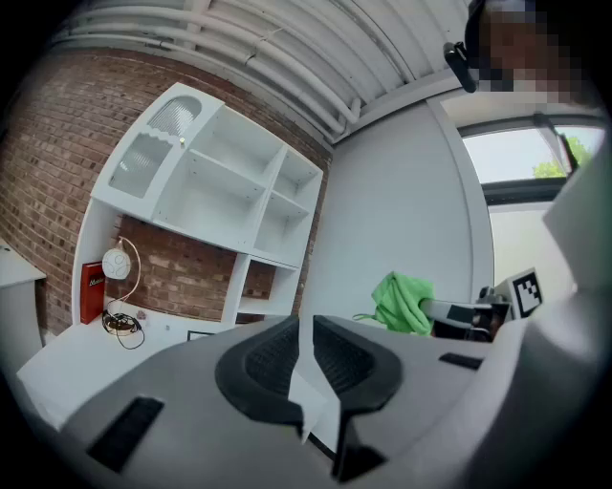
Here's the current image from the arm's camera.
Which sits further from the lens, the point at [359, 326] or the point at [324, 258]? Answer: The point at [324, 258].
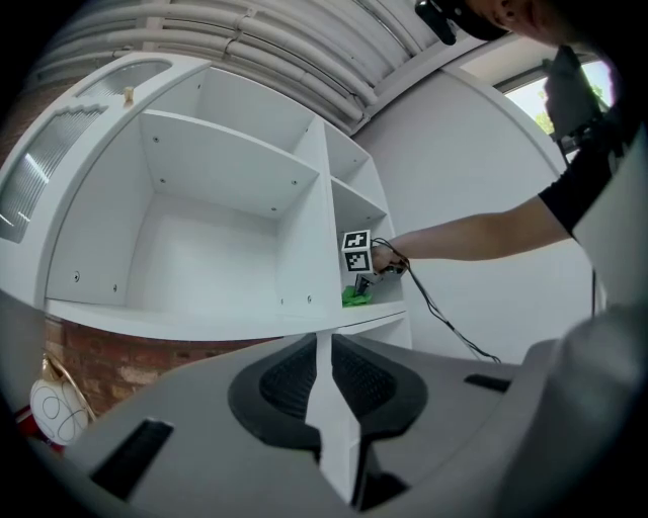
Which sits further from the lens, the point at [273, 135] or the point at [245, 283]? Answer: The point at [273, 135].
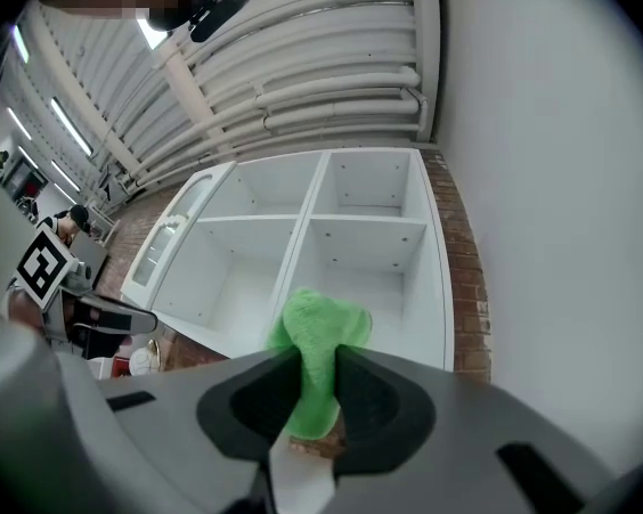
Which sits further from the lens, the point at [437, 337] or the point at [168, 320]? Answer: The point at [168, 320].
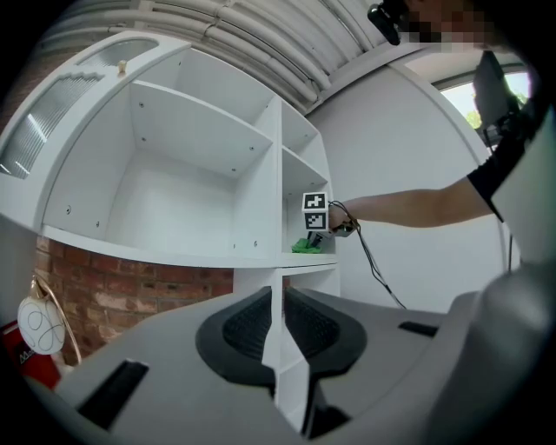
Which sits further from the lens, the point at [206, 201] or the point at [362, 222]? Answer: The point at [362, 222].
